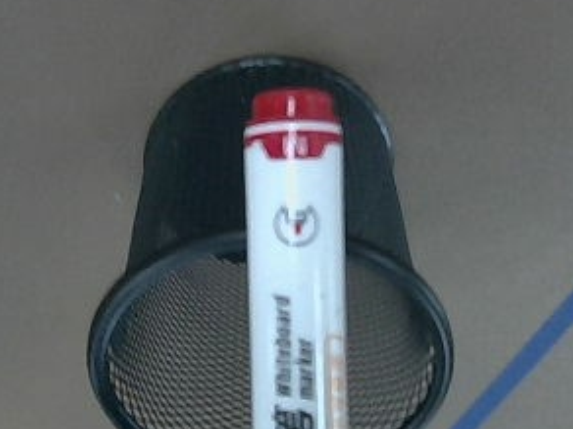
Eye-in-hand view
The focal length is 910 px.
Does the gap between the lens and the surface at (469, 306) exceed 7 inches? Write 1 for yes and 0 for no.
1

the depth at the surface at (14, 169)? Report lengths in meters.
It's about 0.320 meters away.

